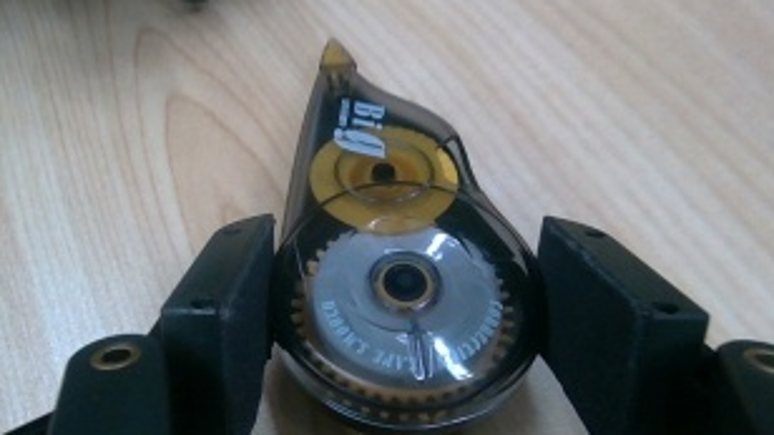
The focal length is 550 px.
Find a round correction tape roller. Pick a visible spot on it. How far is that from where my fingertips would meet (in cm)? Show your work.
Where the fingertips would meet: pixel (394, 267), depth ≈ 11.2 cm
Round correction tape roller: pixel (408, 305), depth ≈ 8.5 cm
Forward = object depth - fingertip depth = 8.5 - 11.2 = -2.7 cm
Right of the fingertips ≈ 0.0 cm
Down from the fingertips ≈ 0.4 cm
Total distance = √(forward² + right² + down²) = √((-2.7)² + 0.0² + 0.4²) = 2.7 cm
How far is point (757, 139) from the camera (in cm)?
14.3
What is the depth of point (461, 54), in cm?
15.6
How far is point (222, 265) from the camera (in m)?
0.080
